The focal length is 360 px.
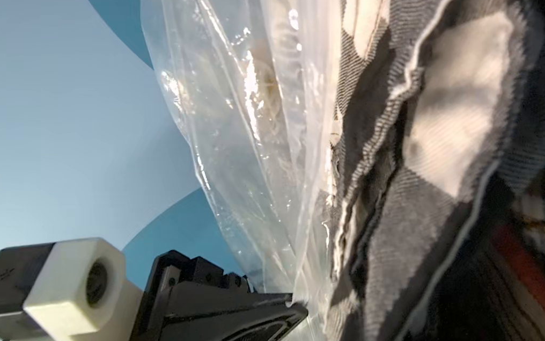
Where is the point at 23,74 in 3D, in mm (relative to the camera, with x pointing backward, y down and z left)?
(-736, -157, 405)

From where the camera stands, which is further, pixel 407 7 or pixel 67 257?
pixel 67 257

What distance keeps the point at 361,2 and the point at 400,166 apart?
3.6cm

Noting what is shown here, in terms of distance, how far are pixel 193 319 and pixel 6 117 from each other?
26.14 inches

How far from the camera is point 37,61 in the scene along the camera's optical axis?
0.736 m

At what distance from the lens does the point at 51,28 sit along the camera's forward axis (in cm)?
72.8

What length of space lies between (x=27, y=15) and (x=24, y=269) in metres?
0.661

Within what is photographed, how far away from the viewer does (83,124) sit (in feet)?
2.550

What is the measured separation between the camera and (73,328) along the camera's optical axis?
0.196m

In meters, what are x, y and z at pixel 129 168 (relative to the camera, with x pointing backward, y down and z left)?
(-0.817, -0.008, 0.267)

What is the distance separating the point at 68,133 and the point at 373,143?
0.793 meters

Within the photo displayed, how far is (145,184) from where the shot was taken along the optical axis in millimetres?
833

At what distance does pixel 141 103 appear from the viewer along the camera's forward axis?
2.605 feet

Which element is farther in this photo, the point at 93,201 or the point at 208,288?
the point at 93,201

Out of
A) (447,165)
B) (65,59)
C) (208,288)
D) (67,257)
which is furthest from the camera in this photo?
(65,59)

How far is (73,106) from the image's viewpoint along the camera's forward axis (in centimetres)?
76.7

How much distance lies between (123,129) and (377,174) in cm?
77.8

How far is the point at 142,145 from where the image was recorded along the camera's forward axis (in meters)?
0.813

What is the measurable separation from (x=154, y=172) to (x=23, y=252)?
0.643 m

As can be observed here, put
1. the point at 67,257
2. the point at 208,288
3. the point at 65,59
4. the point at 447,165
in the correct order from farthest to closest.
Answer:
the point at 65,59, the point at 208,288, the point at 67,257, the point at 447,165

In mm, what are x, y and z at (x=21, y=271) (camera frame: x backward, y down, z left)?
(-196, 40, 104)

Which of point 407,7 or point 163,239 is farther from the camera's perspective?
point 163,239

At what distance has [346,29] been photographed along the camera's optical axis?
8.6 centimetres
